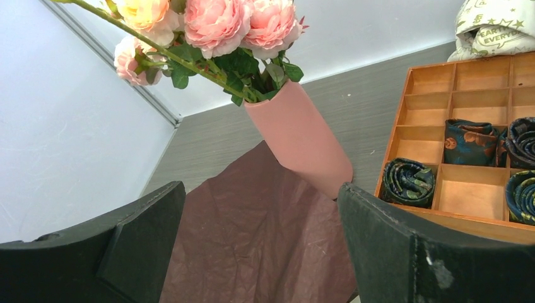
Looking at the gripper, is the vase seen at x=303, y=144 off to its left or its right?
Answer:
right
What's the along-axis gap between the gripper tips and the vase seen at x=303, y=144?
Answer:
21.4 centimeters
